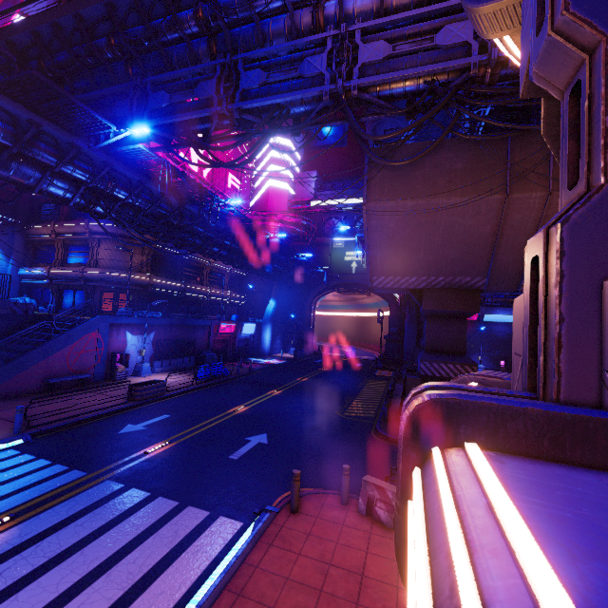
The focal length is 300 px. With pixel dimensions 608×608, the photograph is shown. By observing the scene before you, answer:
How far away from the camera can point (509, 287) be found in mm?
14922

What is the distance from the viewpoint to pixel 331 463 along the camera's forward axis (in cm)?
1178

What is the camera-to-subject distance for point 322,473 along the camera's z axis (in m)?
10.9

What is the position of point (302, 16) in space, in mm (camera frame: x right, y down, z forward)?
(-58, -11669, 12344)

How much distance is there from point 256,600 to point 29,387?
19.1 metres

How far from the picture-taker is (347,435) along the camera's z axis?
48.6ft

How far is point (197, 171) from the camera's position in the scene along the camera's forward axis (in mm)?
36531

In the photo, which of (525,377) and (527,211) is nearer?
(525,377)

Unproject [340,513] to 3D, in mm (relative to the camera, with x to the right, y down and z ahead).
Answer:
(1008, 5771, 8375)

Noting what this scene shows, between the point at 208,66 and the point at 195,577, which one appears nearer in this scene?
the point at 195,577

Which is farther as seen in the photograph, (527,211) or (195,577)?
(527,211)

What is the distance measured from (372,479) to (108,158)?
1723 centimetres

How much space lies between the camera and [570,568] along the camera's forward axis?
0.65 metres

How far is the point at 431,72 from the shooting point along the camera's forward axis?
10.4 meters

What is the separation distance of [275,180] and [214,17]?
39944 mm

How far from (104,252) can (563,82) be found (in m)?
35.7

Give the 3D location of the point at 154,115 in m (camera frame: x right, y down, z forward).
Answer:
(-7.35, -9.27, 14.94)

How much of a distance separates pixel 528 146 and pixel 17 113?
19621 mm

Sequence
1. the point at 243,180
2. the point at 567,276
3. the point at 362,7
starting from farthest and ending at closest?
the point at 243,180, the point at 362,7, the point at 567,276

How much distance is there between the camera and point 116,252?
30.2m

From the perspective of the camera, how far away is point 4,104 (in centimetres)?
1069

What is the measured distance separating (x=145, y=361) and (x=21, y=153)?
1720cm

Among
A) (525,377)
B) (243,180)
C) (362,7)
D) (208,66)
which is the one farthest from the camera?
(243,180)
